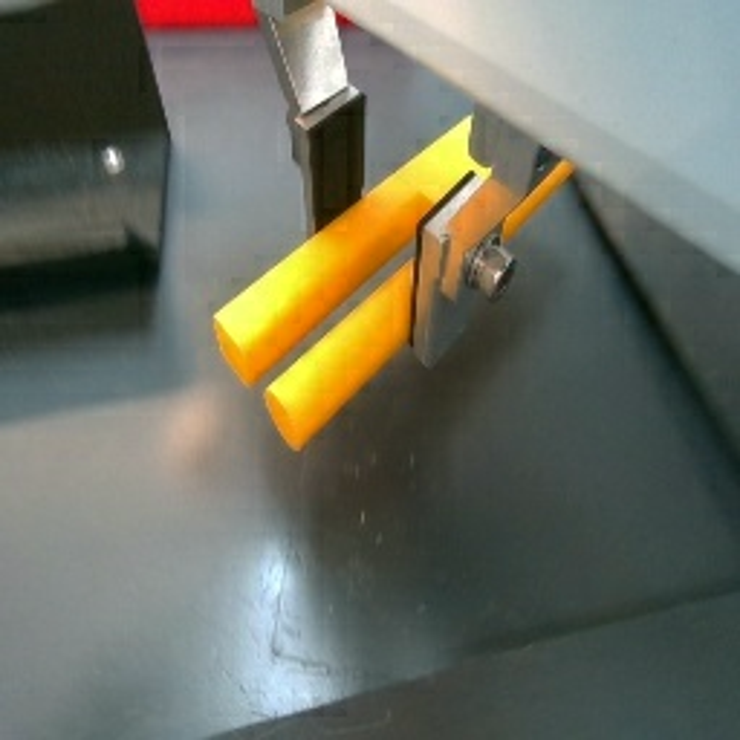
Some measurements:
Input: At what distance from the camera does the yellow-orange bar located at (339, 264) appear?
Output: The camera is 6.0 in from the yellow-orange bar located at (339, 264).
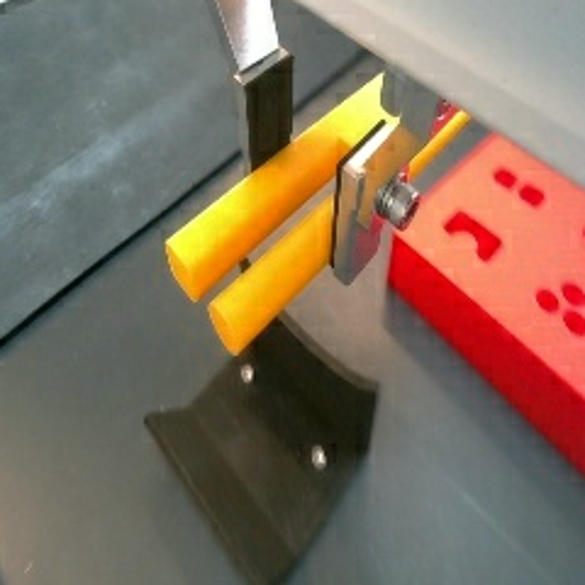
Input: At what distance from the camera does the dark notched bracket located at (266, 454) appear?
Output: The camera is 10.8 in from the dark notched bracket located at (266, 454).
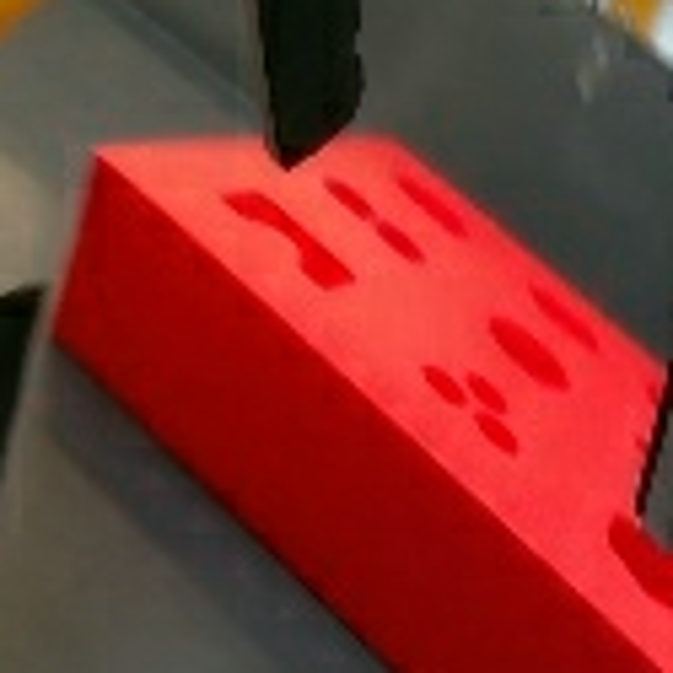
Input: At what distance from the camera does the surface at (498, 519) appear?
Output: The camera is 8.6 in from the surface at (498, 519).
